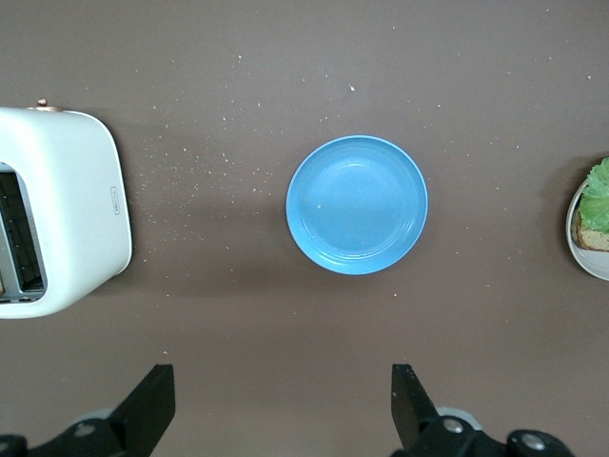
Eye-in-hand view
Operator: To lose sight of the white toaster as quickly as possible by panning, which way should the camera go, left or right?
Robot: right
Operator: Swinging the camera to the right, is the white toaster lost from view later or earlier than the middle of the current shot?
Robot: earlier
